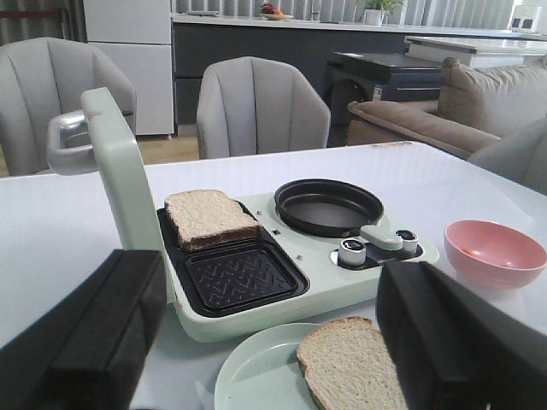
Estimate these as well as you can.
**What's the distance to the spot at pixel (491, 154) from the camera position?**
About 105.9 cm.

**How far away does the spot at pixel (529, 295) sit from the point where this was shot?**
About 58.0 cm.

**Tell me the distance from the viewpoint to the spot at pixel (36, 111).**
About 153.8 cm.

